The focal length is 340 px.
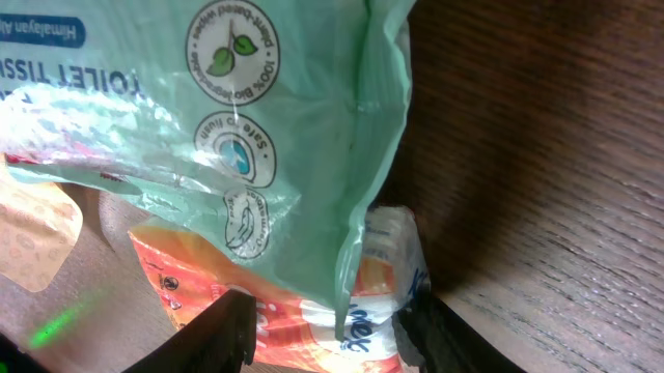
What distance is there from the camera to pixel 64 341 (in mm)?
256

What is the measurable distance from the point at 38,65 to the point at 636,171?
11.5cm

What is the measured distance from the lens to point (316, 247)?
2.56 inches

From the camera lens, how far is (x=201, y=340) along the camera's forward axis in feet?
0.21

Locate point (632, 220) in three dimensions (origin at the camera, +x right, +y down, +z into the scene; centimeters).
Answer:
(6.0, 0.7, 6.6)

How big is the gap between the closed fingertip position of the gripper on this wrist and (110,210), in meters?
0.11

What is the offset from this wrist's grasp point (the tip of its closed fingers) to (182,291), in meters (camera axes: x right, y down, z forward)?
(-0.042, -0.004, 0.002)

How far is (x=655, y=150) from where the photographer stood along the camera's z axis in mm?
60

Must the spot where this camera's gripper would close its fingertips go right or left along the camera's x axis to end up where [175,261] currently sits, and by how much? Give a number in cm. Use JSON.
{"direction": "left", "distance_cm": 4.1}

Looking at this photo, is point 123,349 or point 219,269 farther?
point 123,349

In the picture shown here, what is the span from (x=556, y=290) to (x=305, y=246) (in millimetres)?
62

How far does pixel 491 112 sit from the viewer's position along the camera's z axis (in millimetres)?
69

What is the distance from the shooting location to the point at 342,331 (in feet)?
0.26

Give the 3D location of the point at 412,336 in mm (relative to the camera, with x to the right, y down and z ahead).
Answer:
(20, 36, 80)

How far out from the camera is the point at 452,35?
0.216 feet

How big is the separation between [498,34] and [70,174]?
0.10 meters

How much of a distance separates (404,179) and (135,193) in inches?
2.47

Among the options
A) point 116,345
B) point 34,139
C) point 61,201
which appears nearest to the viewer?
point 34,139

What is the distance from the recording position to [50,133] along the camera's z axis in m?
0.07

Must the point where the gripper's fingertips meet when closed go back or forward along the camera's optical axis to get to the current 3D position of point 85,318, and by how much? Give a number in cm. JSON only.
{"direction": "forward", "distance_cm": 12.2}

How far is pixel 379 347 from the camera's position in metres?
0.09

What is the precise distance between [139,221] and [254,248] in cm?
9.8

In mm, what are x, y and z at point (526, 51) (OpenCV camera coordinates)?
(37, -25, 62)

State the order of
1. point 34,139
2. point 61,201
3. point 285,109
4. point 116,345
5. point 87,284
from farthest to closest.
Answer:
1. point 116,345
2. point 87,284
3. point 61,201
4. point 34,139
5. point 285,109

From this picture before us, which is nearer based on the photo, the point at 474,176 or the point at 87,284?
the point at 474,176

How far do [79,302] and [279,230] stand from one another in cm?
21.7

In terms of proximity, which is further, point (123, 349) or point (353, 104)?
point (123, 349)
